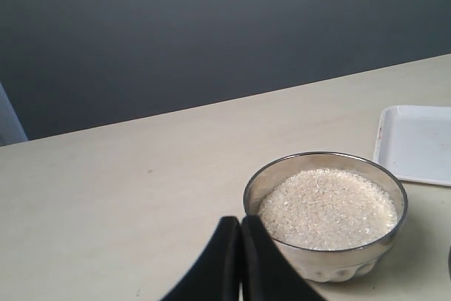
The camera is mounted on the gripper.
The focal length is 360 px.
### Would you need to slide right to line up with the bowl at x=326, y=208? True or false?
true

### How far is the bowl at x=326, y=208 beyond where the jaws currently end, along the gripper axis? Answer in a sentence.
The approach depth from the fingertips to the bowl at x=326, y=208 is about 22.2 centimetres.

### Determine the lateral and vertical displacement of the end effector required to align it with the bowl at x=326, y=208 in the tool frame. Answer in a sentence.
It's 9.0 centimetres to the right and 11.6 centimetres down in the gripper's frame.

